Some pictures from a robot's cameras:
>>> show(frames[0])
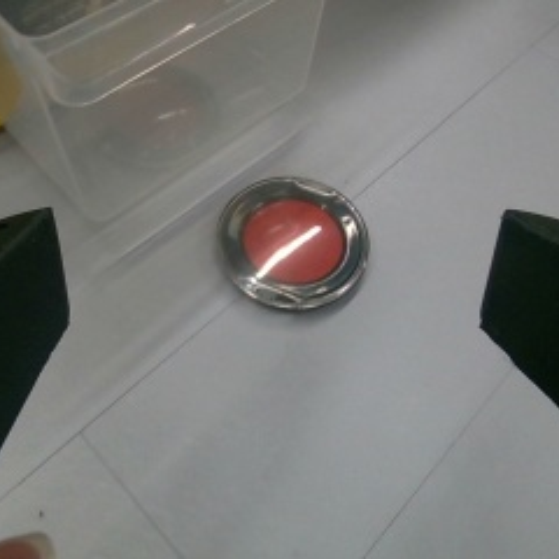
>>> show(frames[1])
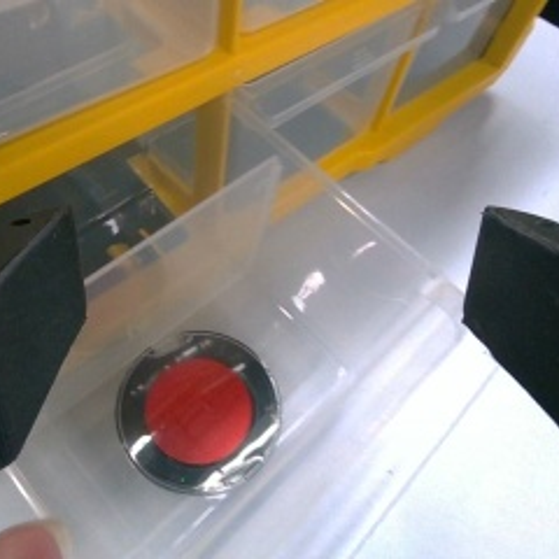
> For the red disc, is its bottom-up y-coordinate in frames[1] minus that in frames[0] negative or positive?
Negative
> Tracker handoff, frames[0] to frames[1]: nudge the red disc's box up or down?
Down
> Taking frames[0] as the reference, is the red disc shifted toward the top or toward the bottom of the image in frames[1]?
Toward the bottom
